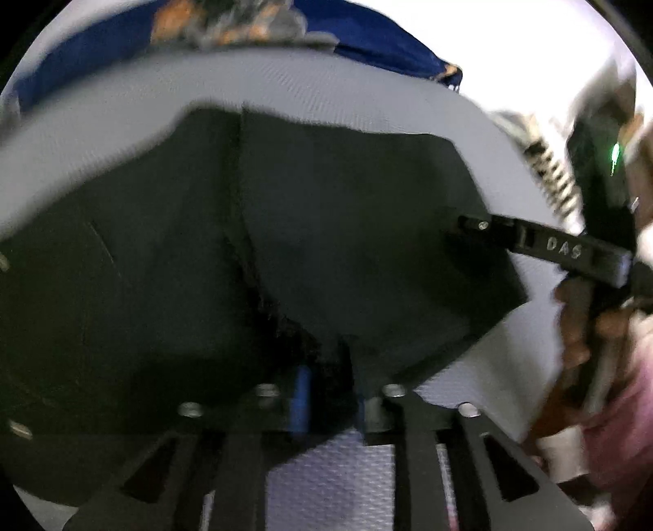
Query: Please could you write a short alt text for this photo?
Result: Grippers handling dark cloth on a grey surface
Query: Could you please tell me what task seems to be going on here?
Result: Dark fabric is being handled with grippers, perhaps to fold or straighten it.
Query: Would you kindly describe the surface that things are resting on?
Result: Things are resting on a light grey surface with a fine texture.
Query: How far is the spot seen at [326, 228] from where the picture was taken in cm? Use a full sentence.
Result: The depth of the spot seen at [326, 228] is 15.7 cm.
